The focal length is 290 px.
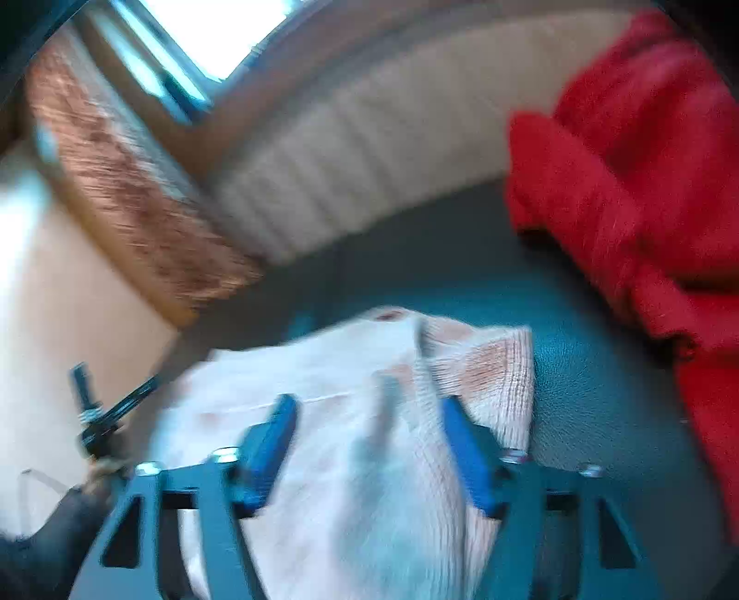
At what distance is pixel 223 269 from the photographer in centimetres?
70.8

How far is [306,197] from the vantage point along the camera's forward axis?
2.098ft

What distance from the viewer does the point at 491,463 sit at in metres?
0.062

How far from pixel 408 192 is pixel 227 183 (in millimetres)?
472

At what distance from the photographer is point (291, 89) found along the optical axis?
0.436m

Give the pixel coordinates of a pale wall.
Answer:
(69, 295)

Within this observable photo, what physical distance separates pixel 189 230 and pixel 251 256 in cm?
19.4

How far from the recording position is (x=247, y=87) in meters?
0.430

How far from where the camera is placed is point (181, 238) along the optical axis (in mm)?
640

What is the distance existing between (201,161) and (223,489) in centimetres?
80.4

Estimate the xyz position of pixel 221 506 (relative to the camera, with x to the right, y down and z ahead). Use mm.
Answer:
(-33, 43, 46)

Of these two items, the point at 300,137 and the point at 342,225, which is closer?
the point at 300,137

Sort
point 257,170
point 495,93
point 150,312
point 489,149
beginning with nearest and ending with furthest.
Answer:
point 495,93 → point 489,149 → point 257,170 → point 150,312

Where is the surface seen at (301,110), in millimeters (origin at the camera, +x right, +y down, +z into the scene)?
(-142, -430, 474)

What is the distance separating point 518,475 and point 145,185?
2.812 ft

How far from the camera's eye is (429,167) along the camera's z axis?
52.5 cm

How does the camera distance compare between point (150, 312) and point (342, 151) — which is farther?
point (150, 312)

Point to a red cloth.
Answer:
(647,184)

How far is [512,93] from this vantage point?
351mm
